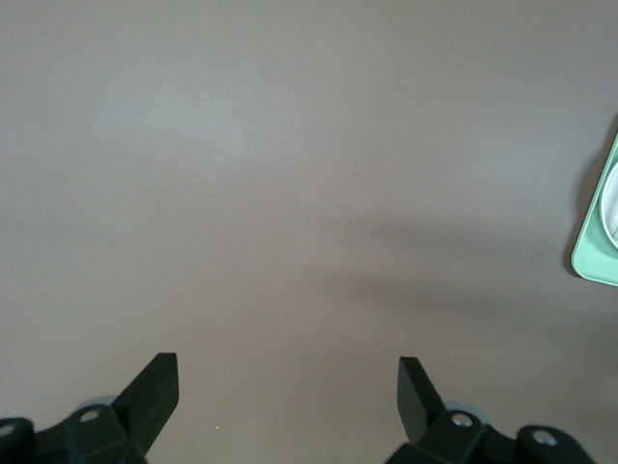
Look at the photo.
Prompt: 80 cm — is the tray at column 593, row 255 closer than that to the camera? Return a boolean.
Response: true

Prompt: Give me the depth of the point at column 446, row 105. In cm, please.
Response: around 54.9 cm

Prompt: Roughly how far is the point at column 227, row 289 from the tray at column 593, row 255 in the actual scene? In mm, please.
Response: around 573 mm

